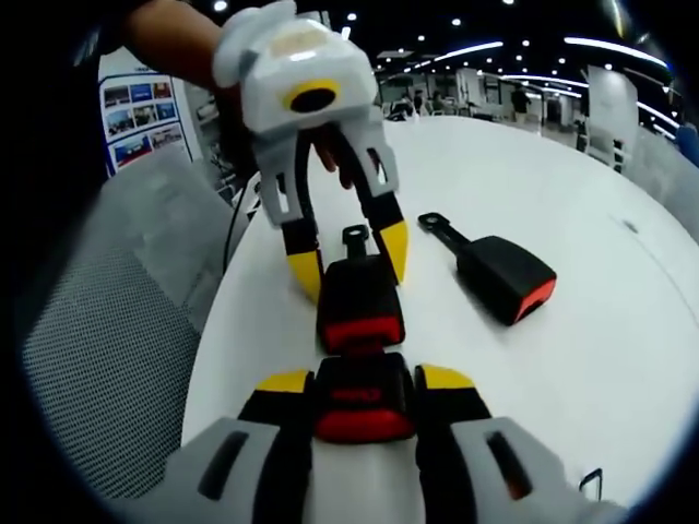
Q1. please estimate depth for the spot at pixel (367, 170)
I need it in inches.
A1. 5.7

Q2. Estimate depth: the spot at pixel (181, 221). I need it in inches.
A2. 8.7

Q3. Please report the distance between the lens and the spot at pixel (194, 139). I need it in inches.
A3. 60.2

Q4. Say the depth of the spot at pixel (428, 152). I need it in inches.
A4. 18.9

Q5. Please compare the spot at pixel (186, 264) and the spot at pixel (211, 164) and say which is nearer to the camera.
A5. spot at pixel (186, 264)

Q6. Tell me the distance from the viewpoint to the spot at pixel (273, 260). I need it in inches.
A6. 9.1

